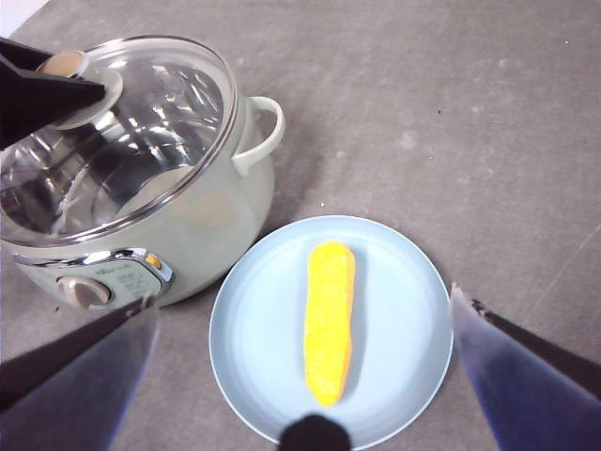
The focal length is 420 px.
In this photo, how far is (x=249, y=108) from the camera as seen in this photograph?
35.7 cm

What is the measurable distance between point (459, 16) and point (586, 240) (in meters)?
0.364

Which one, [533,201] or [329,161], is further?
[329,161]

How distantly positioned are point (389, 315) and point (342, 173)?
0.172 m

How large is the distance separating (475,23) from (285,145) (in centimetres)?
30.9

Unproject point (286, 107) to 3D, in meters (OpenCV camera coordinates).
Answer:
(-0.028, -0.149, 0.540)

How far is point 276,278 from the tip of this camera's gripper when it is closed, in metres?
0.267

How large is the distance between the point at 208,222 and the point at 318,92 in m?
0.282

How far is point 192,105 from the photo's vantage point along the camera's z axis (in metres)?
0.423

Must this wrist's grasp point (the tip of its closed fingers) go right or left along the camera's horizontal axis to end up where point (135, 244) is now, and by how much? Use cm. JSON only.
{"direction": "left", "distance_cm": 12.7}

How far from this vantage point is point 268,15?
2.192ft

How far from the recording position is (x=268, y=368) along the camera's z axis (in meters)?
0.353

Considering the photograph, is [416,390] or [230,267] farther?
[230,267]

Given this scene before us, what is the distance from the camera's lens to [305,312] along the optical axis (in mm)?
375

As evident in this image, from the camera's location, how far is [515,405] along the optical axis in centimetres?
10.1

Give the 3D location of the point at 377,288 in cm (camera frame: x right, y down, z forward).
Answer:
(6.2, 5.8, 37.6)

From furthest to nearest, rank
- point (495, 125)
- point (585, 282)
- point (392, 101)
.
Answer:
point (392, 101), point (495, 125), point (585, 282)

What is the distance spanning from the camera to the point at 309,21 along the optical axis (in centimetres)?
64.0

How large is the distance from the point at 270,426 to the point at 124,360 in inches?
9.57

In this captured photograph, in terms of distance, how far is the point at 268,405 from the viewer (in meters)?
0.335

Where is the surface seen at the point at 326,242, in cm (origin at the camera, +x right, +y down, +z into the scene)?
(1.6, 1.7, 37.3)

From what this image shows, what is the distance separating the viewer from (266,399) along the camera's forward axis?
33.8 centimetres

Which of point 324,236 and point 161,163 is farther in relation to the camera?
point 161,163

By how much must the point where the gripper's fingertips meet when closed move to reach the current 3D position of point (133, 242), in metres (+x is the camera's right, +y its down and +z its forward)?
(-0.128, -0.012, 0.177)

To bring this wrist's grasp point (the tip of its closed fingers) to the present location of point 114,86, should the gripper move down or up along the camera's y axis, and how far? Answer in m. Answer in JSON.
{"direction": "up", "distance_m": 0.132}

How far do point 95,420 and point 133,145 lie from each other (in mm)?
405

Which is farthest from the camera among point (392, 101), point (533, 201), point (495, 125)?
point (392, 101)
